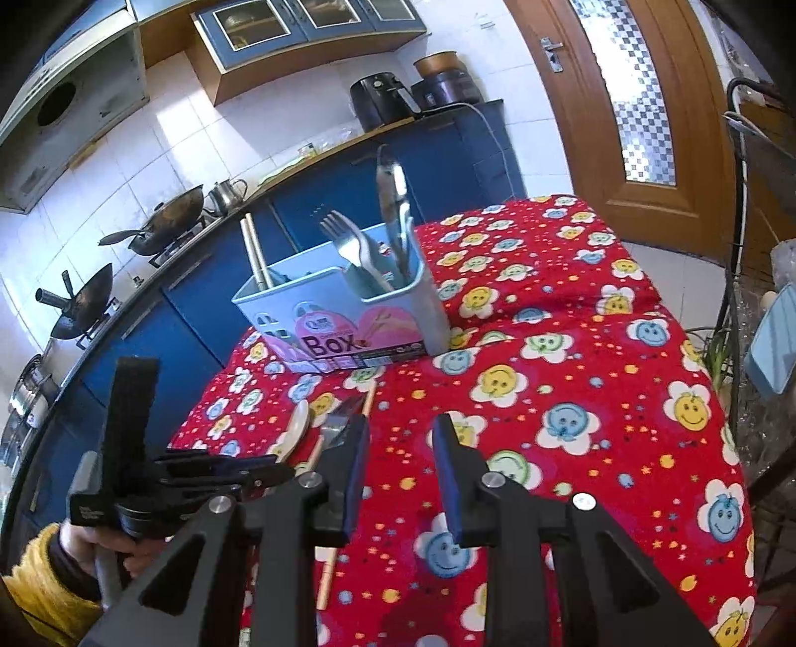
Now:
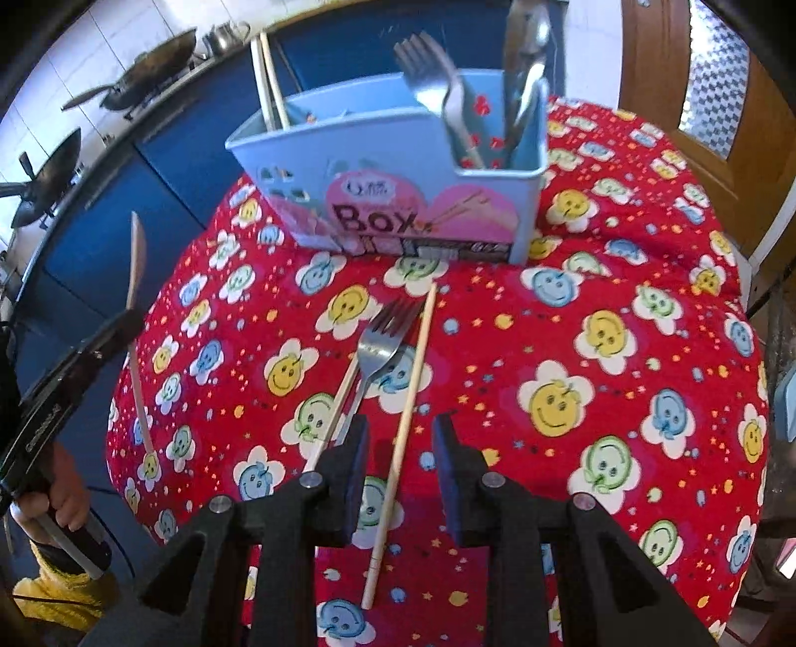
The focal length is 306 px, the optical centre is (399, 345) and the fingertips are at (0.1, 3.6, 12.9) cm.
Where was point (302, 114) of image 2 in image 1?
[280, 275]
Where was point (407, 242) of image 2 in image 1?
[356, 357]
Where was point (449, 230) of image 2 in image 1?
[377, 342]
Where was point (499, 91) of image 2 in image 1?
[387, 236]
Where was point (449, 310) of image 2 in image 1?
[383, 396]
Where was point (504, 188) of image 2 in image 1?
[397, 303]
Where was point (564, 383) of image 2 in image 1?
[461, 423]
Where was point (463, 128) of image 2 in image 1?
[373, 268]
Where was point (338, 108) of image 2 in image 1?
[300, 269]
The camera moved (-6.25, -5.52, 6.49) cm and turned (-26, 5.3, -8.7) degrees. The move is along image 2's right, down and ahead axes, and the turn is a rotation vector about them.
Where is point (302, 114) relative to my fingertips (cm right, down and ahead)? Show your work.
In image 1: (280, 275)
Lens distortion: too large to triangulate
Depth ≈ 16.6 cm
Right of the camera ≈ -7.0 cm
Down from the camera ≈ -16.7 cm
Offset = (right, down, depth) − fingertips = (-7.0, -16.7, 16.6) − (0.1, 3.6, 12.9) = (-7.1, -20.3, 3.7) cm
Is that point where the fingertips would close? no
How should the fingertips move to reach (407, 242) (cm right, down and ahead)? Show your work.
In image 1: (356, 357)
Lens distortion: small
Without the rotation = (356, 357) rotated by (26, -5.3, 8.7) degrees = (331, 199)
Parallax in x = 331 − 407 = -76 px
Pixels from centre = 331 − 399 = -68 px
Depth = (focal length × move right − pixels from centre × move ahead) / parallax = (306 × (-6.25) − (-68) × 6.49) / (-76) = (-1912.5 − (-441.32)) / (-76) = -1471.18 / (-76) = 19.4 cm
Right of the camera ≈ 0.6 cm
Down from the camera ≈ -6.8 cm
Offset = (right, down, depth) − fingertips = (0.6, -6.8, 19.4) − (0.1, 3.6, 12.9) = (0.5, -10.4, 6.5) cm
Is that point where the fingertips would close? no
